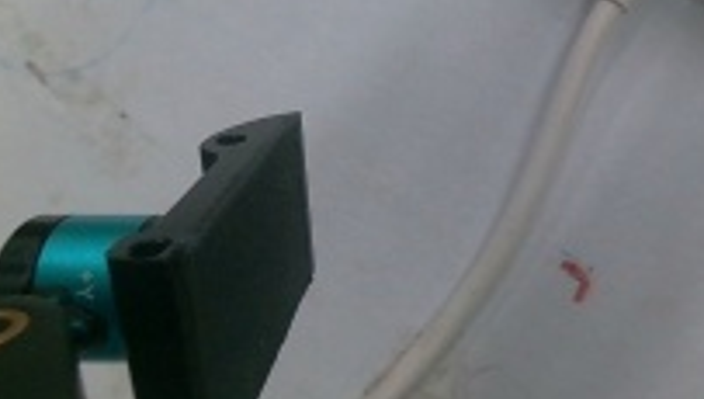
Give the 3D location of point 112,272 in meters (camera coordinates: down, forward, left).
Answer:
(0.007, 0.079, 0.023)

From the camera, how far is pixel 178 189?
0.227 meters

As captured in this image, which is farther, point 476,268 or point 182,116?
point 182,116

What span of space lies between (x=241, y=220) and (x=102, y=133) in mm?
159

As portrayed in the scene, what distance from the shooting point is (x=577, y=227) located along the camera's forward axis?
19.2 cm

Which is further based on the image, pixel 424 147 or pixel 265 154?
pixel 424 147

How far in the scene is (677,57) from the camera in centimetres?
18.9

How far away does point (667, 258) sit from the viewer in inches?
7.24

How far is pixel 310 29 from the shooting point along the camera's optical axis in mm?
221

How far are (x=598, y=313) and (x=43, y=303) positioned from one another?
144 millimetres

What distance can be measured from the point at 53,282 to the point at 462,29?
0.147 metres

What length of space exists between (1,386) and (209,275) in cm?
2.1

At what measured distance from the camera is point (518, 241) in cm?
19.5

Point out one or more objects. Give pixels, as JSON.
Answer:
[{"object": "white cord", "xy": [518, 237]}]

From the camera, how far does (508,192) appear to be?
0.198m

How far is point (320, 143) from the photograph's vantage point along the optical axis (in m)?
0.216

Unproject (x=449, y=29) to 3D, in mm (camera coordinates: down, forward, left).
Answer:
(-48, 209, -28)
